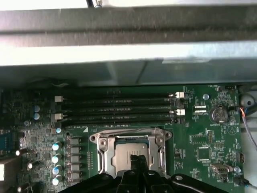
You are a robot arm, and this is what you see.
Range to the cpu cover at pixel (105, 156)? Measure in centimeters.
19.2 cm.
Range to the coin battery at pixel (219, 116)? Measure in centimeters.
19.8 cm.
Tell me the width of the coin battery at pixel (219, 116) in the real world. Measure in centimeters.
2.3 cm.
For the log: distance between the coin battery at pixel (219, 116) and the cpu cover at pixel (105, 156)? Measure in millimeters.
151 mm.
